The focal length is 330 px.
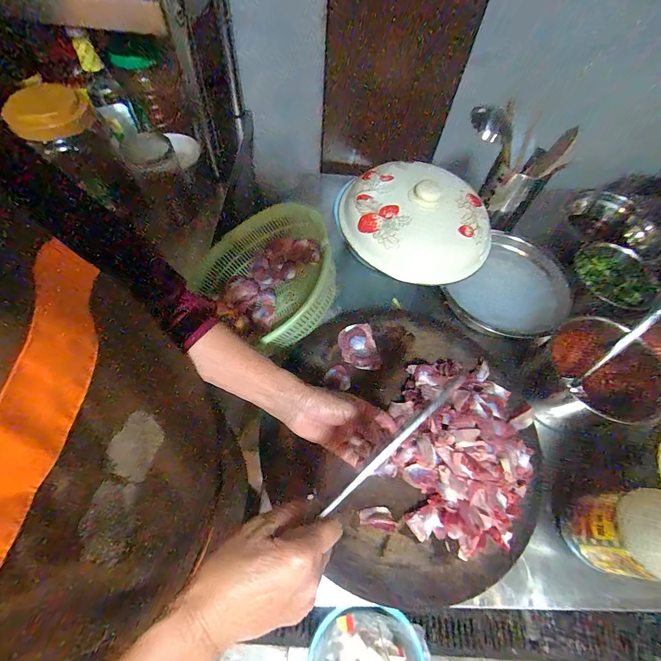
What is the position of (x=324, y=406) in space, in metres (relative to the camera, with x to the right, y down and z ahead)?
(-0.007, 0.089, 0.386)

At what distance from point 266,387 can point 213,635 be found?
213mm

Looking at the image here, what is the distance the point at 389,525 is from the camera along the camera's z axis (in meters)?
0.41

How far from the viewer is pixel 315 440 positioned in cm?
40.1

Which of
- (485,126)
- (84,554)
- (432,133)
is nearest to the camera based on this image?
(84,554)

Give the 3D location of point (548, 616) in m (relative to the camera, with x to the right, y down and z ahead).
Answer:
(0.682, 0.894, 1.035)

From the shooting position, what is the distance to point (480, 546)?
0.40 meters

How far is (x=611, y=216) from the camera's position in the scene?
0.70 meters

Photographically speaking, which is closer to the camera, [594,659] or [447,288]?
[447,288]

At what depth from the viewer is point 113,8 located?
0.51 metres

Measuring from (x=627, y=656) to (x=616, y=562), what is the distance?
1.01 meters

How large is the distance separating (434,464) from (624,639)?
1155 mm

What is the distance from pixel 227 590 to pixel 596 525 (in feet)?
1.35

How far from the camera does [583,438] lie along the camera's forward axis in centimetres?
48.3

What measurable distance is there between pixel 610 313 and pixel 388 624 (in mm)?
881

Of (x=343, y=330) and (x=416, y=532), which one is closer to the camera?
(x=416, y=532)

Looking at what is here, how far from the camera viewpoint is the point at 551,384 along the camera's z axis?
20.58 inches

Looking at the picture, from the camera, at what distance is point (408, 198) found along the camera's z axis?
1.796 feet

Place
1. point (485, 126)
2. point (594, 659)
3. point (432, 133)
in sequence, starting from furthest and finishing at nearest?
point (594, 659), point (432, 133), point (485, 126)

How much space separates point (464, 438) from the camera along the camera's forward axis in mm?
408

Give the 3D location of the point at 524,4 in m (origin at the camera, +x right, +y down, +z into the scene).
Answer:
(0.151, -0.253, 0.258)

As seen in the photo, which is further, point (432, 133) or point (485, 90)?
point (432, 133)

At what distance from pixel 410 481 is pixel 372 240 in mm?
360
